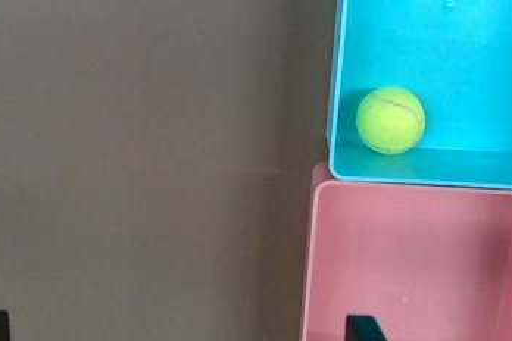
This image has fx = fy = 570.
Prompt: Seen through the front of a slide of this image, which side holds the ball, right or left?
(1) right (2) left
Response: 1

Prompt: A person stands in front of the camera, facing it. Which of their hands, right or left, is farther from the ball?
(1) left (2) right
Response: 2

